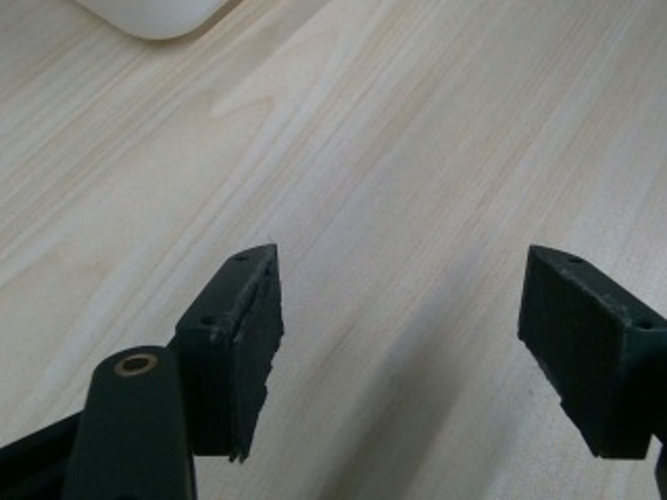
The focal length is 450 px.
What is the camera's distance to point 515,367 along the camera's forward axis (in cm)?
12.8

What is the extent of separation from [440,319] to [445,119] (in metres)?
0.073

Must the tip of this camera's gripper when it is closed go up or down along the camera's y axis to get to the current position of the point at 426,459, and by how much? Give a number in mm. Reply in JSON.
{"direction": "down", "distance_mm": 49}

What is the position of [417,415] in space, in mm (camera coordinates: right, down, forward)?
(24, 46, 125)

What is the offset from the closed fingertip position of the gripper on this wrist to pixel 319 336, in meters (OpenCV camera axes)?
(-0.021, 0.018, 0.023)

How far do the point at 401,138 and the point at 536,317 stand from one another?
87 mm

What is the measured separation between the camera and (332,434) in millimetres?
125

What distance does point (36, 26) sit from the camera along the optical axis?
0.190 metres

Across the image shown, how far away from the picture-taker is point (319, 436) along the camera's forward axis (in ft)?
0.410

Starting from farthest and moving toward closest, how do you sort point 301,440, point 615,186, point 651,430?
point 615,186 > point 301,440 > point 651,430

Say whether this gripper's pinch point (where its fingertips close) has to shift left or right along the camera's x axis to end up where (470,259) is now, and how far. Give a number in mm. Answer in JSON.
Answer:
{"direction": "right", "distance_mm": 26}

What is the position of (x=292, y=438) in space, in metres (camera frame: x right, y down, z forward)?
(-0.011, 0.052, 0.125)

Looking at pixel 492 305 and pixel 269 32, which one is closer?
pixel 492 305

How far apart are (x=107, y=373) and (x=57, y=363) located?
88mm

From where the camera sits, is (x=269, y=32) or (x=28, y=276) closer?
(x=28, y=276)

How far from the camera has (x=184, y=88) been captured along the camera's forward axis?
17.3 cm

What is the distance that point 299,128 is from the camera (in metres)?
0.164

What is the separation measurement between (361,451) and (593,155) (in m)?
0.124

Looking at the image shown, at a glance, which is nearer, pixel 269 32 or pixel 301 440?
pixel 301 440

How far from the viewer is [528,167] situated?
0.152m

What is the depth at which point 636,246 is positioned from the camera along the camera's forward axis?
0.453 feet

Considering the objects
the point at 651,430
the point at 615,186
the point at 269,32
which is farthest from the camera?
the point at 269,32

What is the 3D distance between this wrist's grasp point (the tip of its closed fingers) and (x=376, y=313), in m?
0.027

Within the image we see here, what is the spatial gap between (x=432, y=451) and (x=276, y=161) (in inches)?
4.12

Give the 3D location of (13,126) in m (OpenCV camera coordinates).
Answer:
(-0.116, -0.045, 0.172)

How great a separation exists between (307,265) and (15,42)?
0.153 metres

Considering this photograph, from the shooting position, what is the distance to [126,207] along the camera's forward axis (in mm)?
156
